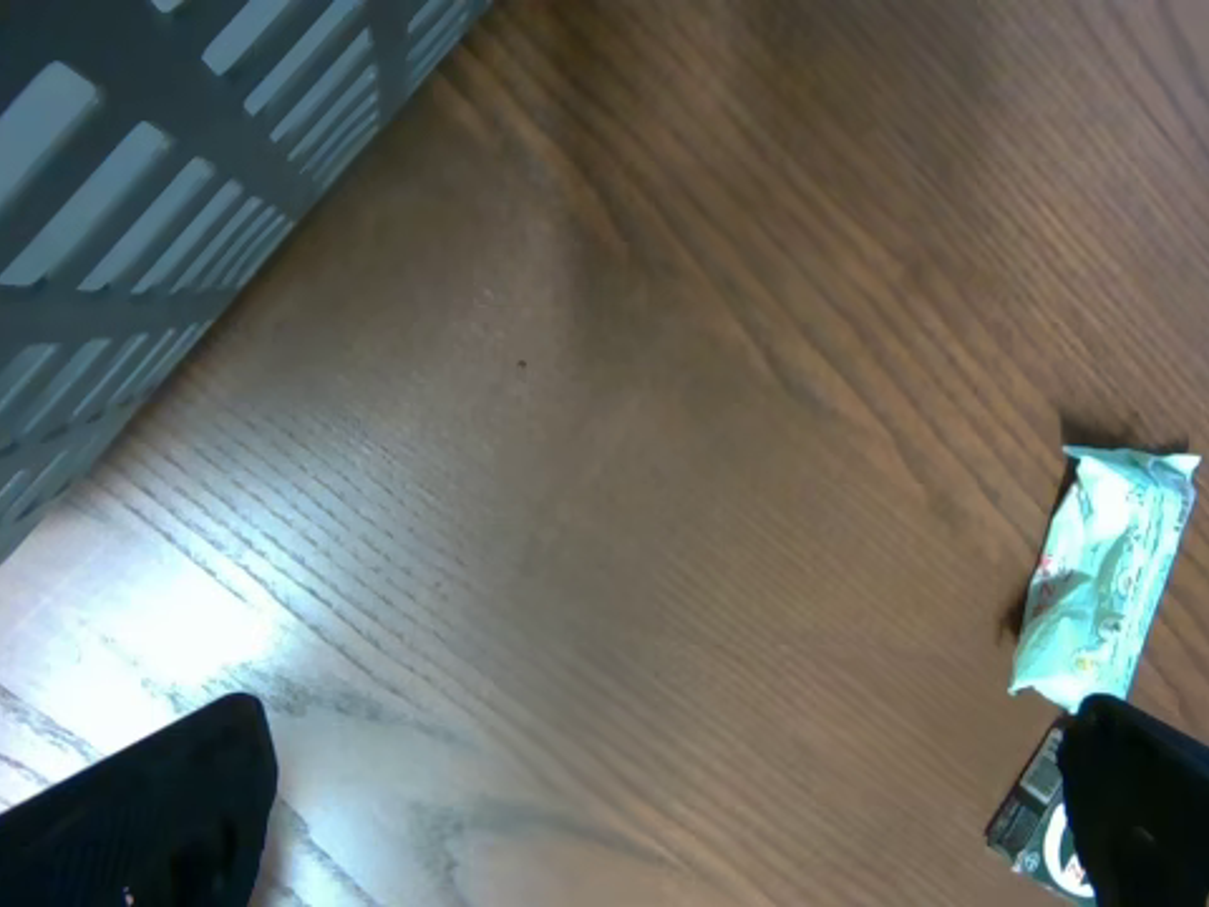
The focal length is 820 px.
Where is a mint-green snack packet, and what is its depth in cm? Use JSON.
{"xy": [1122, 515], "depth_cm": 33.2}
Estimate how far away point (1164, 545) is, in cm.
33.7
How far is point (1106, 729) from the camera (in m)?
0.083
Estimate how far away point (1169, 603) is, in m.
0.377
